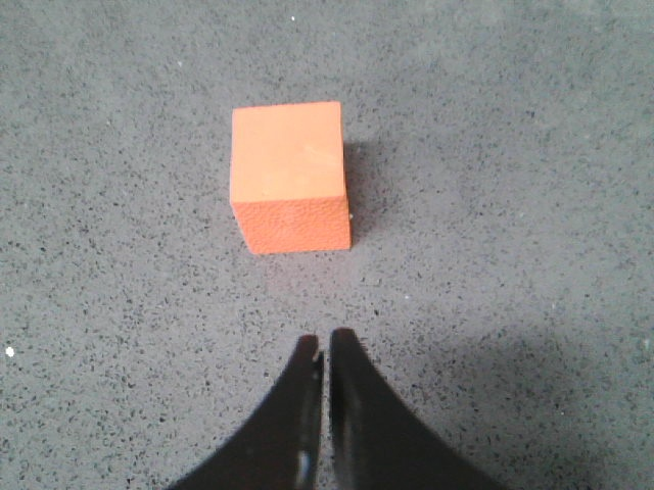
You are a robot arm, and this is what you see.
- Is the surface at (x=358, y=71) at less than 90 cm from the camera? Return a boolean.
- True
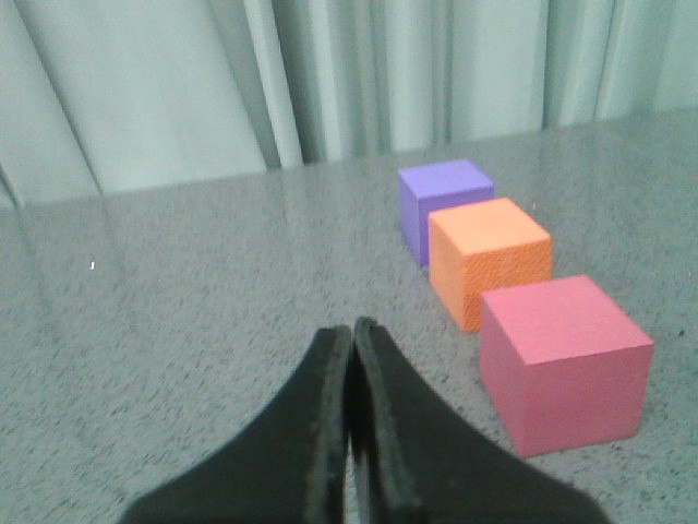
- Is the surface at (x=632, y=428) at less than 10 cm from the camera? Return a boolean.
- False
